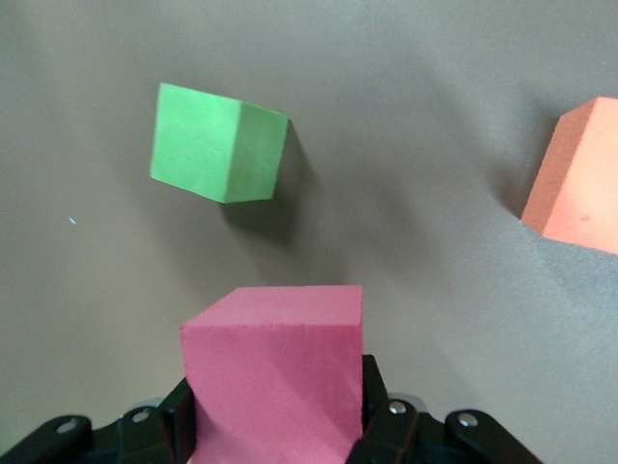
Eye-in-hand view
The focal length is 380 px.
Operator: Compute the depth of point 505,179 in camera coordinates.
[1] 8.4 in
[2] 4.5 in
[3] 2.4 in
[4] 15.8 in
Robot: 1
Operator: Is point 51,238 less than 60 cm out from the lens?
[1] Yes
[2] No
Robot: 1
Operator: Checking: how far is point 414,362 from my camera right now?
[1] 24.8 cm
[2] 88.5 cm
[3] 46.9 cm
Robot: 1
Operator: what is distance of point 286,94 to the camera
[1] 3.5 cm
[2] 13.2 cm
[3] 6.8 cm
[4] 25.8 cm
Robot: 4
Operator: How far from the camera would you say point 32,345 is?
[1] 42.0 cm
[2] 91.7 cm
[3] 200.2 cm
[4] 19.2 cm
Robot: 1
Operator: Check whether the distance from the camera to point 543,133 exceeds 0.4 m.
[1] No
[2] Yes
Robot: 1
